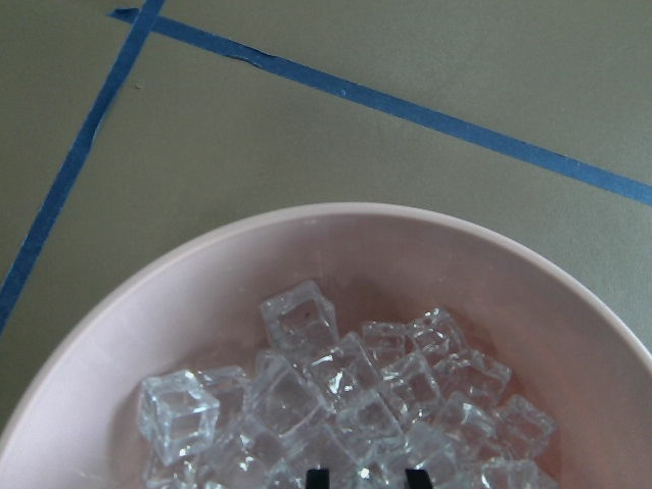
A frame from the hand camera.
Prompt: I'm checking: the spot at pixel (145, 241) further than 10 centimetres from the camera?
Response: yes

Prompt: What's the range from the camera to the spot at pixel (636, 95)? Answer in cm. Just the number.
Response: 25.6

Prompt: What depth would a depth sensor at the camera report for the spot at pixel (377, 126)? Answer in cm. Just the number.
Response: 24.7

